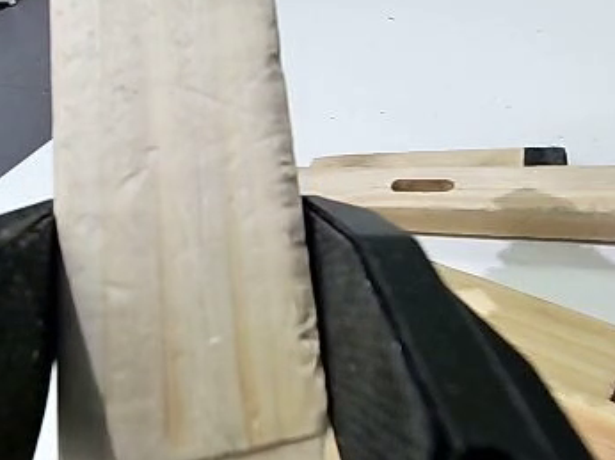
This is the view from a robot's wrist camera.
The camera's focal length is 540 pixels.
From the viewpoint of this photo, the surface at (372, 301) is 7 cm away.
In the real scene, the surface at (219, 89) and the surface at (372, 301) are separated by 4 cm, point to point.
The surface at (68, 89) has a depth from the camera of 8 cm.
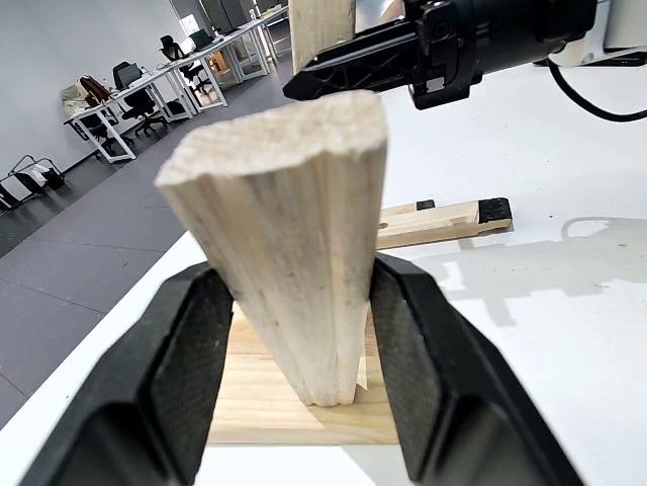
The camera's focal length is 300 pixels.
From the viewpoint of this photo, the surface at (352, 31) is 18 cm away.
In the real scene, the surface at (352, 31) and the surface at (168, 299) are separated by 19 cm, point to point.
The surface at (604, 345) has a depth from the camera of 20 cm.
